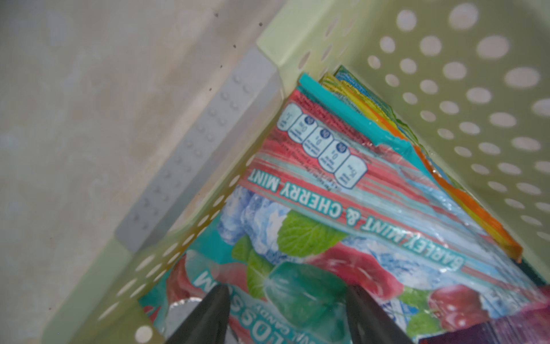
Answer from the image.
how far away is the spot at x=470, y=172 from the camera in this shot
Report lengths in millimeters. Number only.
114
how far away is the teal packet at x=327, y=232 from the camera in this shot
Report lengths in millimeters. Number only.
75
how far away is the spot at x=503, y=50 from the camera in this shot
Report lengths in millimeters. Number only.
65
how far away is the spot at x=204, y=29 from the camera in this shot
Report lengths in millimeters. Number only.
137
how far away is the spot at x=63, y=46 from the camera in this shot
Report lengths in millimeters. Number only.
142
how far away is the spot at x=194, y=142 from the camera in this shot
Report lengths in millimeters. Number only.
62
